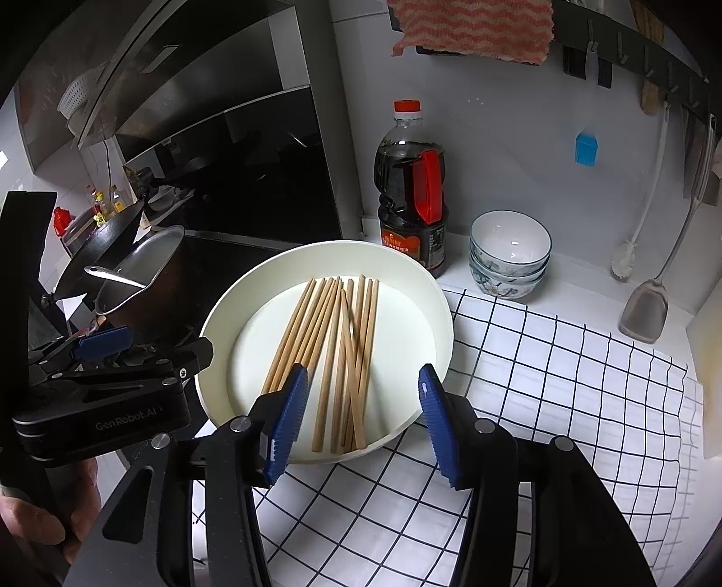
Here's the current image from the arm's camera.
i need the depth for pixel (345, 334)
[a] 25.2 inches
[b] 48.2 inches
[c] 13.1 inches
c
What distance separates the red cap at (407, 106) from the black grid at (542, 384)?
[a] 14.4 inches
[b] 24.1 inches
a
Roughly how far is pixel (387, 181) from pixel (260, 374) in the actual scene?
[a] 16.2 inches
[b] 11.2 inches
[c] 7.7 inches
b
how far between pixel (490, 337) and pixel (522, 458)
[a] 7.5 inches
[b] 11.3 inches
b
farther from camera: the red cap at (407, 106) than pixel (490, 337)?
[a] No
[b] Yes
a
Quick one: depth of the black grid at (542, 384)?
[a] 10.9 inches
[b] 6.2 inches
a
